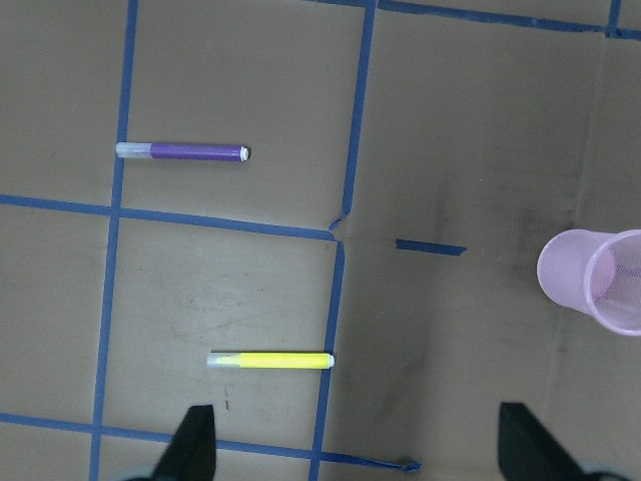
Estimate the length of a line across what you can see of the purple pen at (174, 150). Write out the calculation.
True size ≈ 13.6 cm
Edges: (116, 149), (249, 153)
Apparent size = √((249 - 116)² + (153 - 149)²) = 133 px
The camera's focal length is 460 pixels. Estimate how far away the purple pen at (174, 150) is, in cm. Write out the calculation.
Depth = focal length · true size / apparent size = 460 · 13.6 / 133 = 47.0 cm
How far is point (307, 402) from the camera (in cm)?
49.7
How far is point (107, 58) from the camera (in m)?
0.473
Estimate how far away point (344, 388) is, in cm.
49.5
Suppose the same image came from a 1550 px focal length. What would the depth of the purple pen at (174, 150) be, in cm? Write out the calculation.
Depth = focal length · true size / apparent size = 1550 · 13.6 / 133 = 158.5 cm
